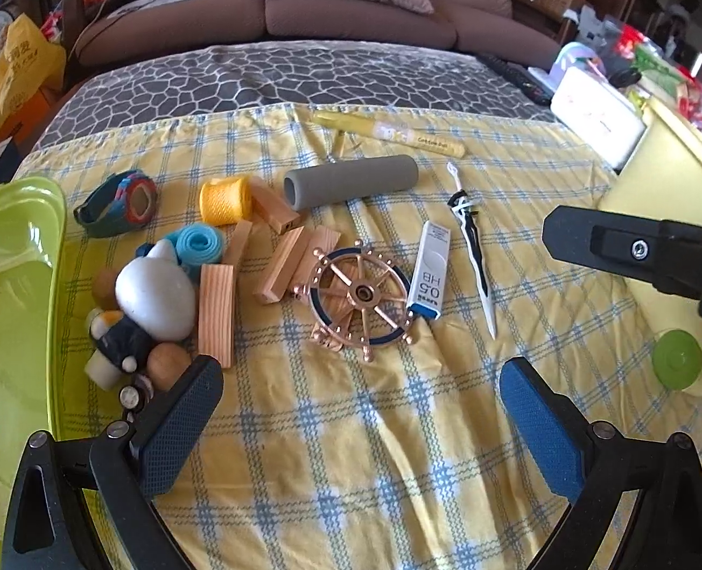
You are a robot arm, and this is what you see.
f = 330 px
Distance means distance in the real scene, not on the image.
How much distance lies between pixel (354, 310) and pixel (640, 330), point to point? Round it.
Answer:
25 centimetres
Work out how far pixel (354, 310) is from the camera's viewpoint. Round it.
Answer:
19 centimetres
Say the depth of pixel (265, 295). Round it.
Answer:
17 centimetres
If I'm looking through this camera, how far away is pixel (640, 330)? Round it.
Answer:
21 centimetres
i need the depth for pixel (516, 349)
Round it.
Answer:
19 centimetres
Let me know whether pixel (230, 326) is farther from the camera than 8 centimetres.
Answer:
yes
